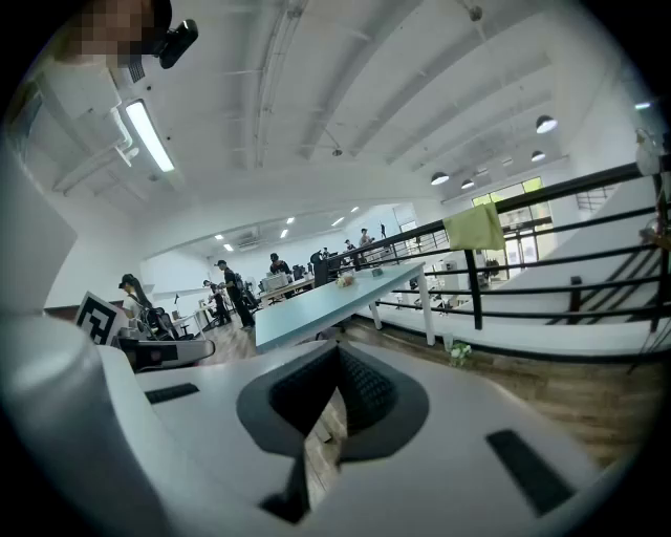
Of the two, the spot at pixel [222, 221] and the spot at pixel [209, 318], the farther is the spot at pixel [209, 318].
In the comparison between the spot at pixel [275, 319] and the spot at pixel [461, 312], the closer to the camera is the spot at pixel [275, 319].
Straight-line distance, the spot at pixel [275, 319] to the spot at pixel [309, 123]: 3.49 m.
